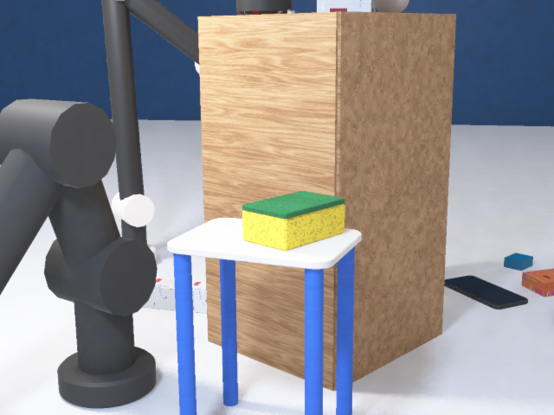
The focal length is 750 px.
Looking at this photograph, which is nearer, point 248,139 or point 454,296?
point 248,139

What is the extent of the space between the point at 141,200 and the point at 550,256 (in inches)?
33.48

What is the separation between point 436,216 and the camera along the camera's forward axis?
3.644 ft

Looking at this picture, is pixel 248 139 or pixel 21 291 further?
pixel 21 291

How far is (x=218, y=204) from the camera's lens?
108.4 cm

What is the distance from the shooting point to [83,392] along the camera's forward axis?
94.2 cm

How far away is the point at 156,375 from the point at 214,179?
0.28 metres

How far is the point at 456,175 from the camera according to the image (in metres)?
2.47

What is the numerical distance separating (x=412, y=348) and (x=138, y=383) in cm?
40.9

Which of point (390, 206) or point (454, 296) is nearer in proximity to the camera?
point (390, 206)

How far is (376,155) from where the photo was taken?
0.98 m

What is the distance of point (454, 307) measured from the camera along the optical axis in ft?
4.23

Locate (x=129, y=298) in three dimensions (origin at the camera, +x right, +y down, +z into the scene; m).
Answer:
(-0.185, 0.115, 0.944)

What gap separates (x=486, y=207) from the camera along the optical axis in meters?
2.03

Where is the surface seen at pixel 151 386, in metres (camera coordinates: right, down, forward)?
(-0.165, 0.235, 0.985)

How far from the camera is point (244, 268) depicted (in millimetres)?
1069

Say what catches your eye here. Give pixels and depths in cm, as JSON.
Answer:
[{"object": "block", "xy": [518, 261], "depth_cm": 148.5}, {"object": "sponge", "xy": [293, 220], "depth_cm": 77.4}]

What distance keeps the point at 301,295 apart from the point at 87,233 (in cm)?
29.0
